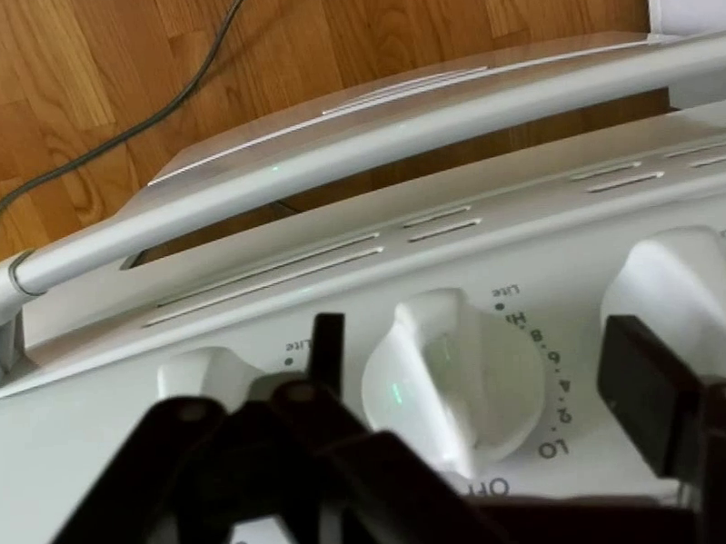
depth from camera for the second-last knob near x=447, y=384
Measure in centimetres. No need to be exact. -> ~17 centimetres
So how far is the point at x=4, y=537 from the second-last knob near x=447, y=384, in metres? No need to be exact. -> ~0.14 metres
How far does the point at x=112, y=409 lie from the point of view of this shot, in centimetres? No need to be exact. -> ~22 centimetres
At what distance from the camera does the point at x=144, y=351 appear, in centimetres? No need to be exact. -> ~24 centimetres
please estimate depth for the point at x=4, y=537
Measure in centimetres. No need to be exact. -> ~19 centimetres
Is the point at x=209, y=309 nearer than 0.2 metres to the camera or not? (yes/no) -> no
